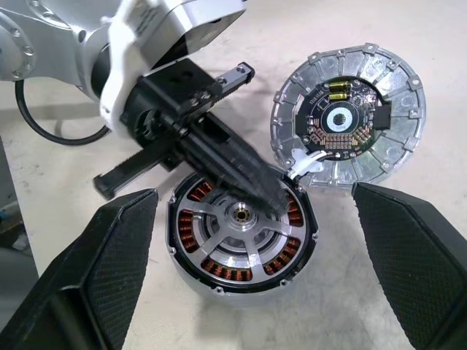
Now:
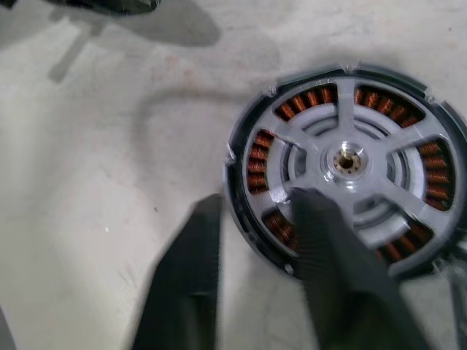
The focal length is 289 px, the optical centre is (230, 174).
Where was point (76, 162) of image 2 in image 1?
[109, 165]
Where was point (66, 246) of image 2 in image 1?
[91, 213]
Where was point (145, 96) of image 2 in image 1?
hidden
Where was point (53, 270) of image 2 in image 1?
[79, 227]
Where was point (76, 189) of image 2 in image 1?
hidden
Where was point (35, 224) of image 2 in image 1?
[70, 198]
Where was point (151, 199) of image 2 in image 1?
[159, 189]
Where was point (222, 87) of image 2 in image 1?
hidden
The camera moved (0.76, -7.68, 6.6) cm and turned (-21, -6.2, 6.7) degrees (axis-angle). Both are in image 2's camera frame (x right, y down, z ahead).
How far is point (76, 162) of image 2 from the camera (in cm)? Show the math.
Match in image 1: (109, 165)
Lens distortion: small
With the camera's turn undone = (109, 165) rotated by (21, 6.2, -6.7) degrees = (131, 69)
Shift in y = 69 − 162 = -93 px
Pixels from centre = 69 − 174 = -105 px
Depth = (focal length × move down − pixels from centre × move ahead) ÷ shift = (289 × (-7.68) − (-105) × 6.6) ÷ (-93) = (-2219.52 − (-693)) ÷ (-93) = -1526.52 ÷ (-93) = 16.4 cm
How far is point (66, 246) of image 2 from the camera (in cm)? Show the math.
Match in image 1: (91, 213)
Lens distortion: small
With the camera's turn undone = (91, 213) rotated by (21, 6.2, -6.7) degrees = (126, 120)
Shift in y = 120 − 246 = -126 px
Pixels from centre = 120 − 174 = -54 px
Depth = (focal length × move down − pixels from centre × move ahead) ÷ shift = (289 × (-7.68) − (-54) × 6.6) ÷ (-126) = (-2219.52 − (-356.4)) ÷ (-126) = -1863.12 ÷ (-126) = 14.8 cm
